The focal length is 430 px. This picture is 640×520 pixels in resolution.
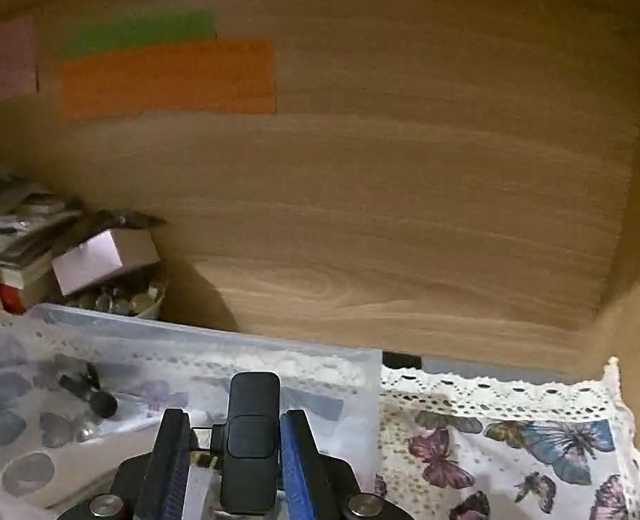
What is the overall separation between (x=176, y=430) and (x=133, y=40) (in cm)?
34.2

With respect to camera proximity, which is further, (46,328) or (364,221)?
(364,221)

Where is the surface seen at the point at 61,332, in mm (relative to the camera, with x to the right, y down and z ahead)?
(-206, 55, 298)

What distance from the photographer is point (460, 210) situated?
0.348 meters

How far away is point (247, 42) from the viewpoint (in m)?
0.312

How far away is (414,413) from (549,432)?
0.381ft

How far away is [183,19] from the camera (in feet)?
1.005

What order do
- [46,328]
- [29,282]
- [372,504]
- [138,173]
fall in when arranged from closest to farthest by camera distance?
[372,504] < [46,328] < [29,282] < [138,173]

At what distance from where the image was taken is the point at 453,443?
0.282 m

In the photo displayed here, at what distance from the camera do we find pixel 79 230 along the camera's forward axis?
32.6 cm

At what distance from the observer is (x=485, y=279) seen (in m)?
0.368

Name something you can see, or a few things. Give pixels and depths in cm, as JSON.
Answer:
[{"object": "white tube", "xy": [86, 463], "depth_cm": 20.1}, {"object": "box", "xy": [354, 367], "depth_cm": 26.2}]

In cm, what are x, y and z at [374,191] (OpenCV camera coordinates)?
(4.6, -5.6, 35.3)

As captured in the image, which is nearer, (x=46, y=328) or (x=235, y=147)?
(x=46, y=328)

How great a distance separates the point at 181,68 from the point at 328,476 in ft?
1.108

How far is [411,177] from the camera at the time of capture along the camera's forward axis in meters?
0.344

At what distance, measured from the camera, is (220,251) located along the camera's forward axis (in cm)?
39.1

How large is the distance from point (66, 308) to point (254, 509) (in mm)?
245
